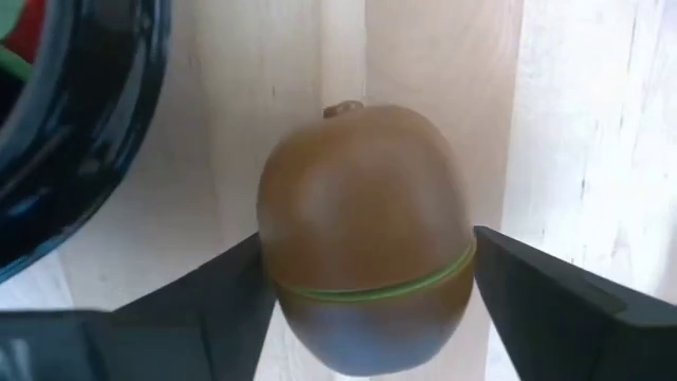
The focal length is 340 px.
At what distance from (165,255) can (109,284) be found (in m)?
0.02

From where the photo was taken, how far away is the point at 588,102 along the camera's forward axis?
0.11 metres

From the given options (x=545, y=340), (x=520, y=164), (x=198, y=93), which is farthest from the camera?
(x=520, y=164)

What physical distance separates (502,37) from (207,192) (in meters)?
0.10

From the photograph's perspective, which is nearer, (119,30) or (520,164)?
(119,30)

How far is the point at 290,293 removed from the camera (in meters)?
0.08

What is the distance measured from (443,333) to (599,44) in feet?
0.34

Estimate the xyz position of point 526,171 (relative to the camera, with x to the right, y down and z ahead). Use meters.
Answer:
(0.065, -0.006, 0.117)

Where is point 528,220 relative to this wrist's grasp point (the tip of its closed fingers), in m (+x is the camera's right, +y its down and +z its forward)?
(0.058, -0.008, 0.013)

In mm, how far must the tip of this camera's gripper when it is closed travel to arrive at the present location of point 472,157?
45

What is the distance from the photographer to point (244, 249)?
8.7cm

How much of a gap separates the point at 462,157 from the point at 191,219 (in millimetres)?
88

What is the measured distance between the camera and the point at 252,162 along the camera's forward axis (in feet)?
0.34

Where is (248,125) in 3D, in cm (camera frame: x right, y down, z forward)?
(-2.6, -1.9, 9.9)

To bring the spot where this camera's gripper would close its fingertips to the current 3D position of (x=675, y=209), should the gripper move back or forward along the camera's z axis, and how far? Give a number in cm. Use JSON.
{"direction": "forward", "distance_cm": 2.2}

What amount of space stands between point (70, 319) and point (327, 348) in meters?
0.06

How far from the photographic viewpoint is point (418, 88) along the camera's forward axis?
10.4 cm

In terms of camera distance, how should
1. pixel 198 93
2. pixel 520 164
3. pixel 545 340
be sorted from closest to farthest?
1. pixel 545 340
2. pixel 198 93
3. pixel 520 164

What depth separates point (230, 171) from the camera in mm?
103

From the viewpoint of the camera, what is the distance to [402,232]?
0.253ft

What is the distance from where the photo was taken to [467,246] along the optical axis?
87 mm

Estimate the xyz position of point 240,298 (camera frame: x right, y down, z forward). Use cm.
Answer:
(-2.3, 2.6, 8.3)

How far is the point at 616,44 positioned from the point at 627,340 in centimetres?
10.0

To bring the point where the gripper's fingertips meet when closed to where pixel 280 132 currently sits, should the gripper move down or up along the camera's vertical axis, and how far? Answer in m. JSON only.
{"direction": "up", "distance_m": 0.035}

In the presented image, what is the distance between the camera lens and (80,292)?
0.11m

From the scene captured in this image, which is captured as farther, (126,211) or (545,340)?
(126,211)

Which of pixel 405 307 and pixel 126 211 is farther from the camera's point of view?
pixel 126 211
